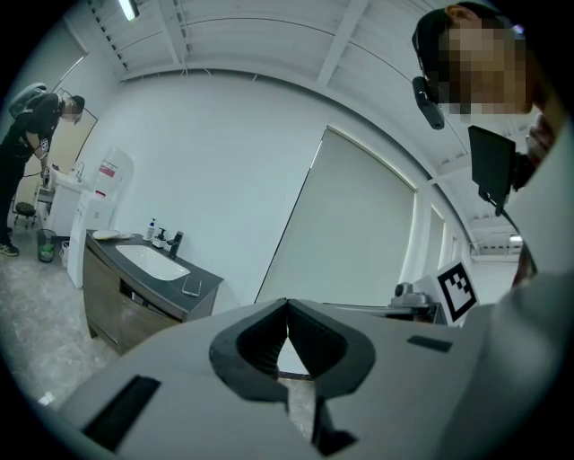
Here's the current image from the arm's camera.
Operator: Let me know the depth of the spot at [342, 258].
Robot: 1220 mm
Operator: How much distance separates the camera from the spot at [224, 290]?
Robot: 882 mm
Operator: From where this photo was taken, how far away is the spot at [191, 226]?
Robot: 875 mm
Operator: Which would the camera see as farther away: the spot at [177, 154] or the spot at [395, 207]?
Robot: The spot at [395, 207]
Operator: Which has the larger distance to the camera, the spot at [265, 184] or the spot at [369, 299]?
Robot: The spot at [369, 299]
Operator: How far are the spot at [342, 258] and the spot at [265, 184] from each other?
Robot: 949 mm
